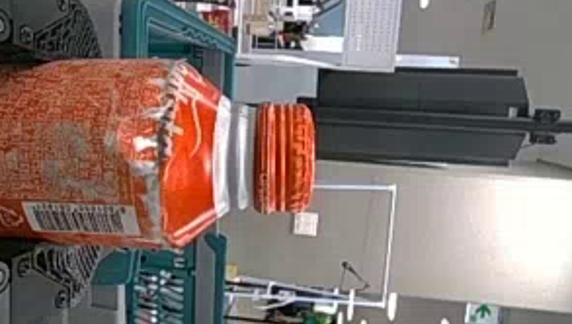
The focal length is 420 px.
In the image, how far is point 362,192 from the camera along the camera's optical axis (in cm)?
229.1

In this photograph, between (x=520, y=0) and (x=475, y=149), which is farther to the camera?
(x=520, y=0)

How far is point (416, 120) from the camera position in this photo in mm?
1445

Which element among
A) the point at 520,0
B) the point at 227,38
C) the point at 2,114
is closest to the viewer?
the point at 2,114

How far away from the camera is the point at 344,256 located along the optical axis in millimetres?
2346

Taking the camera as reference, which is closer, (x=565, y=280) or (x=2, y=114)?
(x=2, y=114)

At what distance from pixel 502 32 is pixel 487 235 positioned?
2176mm

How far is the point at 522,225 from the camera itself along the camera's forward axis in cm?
224.7

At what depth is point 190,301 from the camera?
585 mm

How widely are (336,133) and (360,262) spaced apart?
1.059 meters

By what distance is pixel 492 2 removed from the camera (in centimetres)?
391.3

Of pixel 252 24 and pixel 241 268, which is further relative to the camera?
pixel 241 268

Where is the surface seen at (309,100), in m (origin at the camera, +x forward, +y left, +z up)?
(1.474, -0.079, 0.214)

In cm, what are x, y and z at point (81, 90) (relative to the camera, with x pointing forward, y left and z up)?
(12.6, 6.4, 2.2)

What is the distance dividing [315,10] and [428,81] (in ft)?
15.466

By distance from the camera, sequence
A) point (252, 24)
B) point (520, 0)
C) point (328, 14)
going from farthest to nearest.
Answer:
point (328, 14)
point (520, 0)
point (252, 24)

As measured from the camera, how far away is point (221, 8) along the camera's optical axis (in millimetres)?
1506

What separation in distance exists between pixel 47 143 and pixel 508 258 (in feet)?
8.284

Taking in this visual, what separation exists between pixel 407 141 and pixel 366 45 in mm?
382

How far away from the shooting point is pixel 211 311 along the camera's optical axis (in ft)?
1.926

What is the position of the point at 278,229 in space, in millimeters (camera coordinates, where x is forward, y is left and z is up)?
(2356, 47, -372)

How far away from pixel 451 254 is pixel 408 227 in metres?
0.263

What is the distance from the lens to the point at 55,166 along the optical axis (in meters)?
0.120
